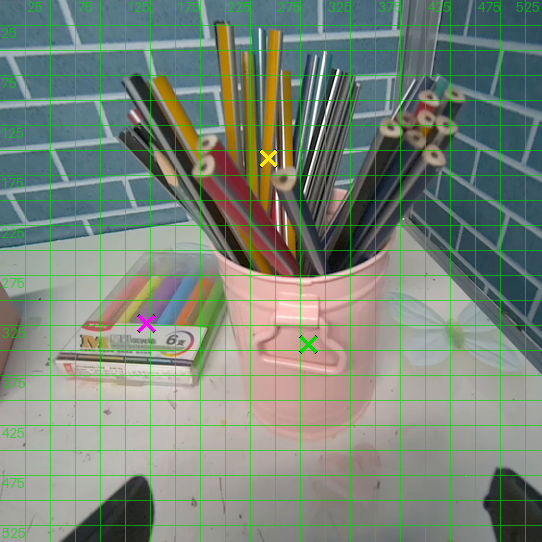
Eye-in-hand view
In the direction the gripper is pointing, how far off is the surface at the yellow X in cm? 12.5 centimeters
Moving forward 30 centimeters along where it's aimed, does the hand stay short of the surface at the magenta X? no
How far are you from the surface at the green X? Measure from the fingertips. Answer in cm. 7.6 centimeters
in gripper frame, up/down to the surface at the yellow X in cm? 6.5 centimeters up
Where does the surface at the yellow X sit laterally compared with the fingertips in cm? 2.2 centimeters to the left
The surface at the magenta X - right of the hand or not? no
